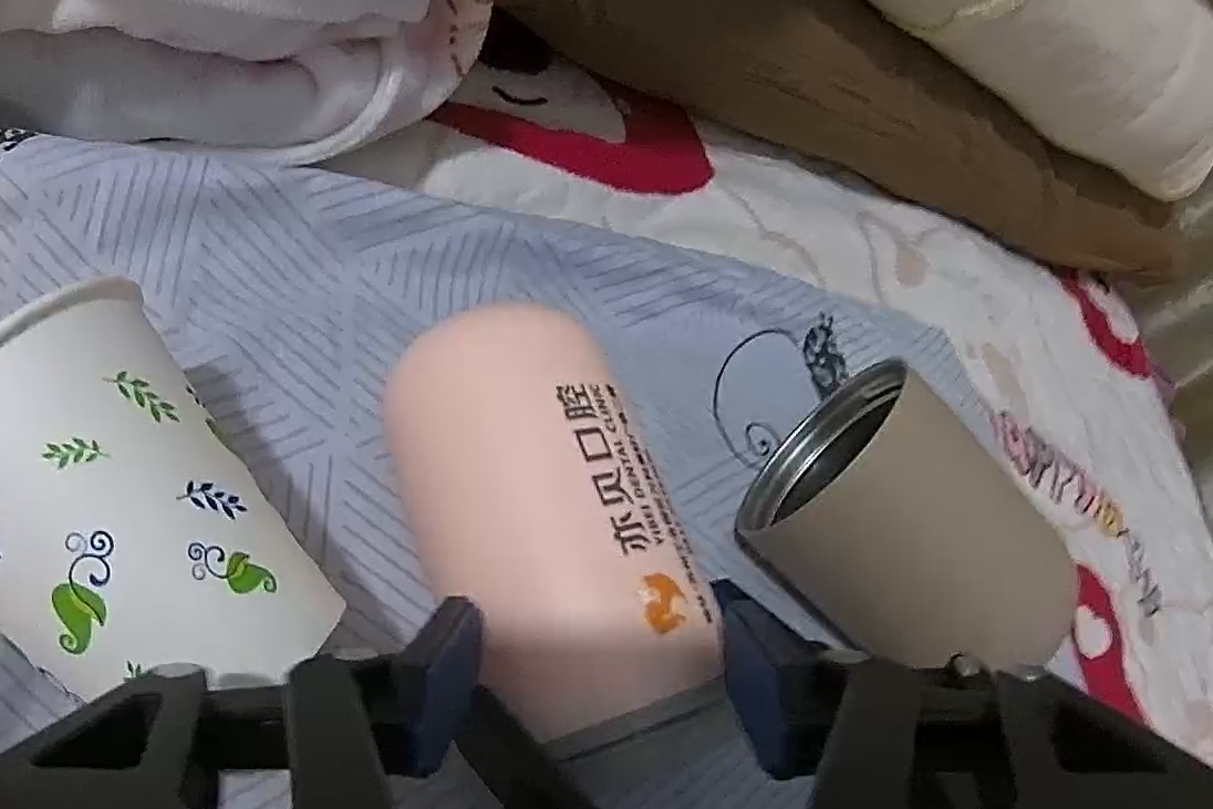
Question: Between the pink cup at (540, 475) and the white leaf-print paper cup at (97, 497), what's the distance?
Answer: About 87 mm.

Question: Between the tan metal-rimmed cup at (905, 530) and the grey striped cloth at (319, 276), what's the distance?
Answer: About 181 mm.

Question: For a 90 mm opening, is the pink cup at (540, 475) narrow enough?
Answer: Yes.

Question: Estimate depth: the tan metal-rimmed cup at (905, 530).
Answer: About 218 mm.

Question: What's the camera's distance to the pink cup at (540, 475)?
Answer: About 168 mm.

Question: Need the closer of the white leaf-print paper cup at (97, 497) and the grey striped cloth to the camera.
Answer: The white leaf-print paper cup.

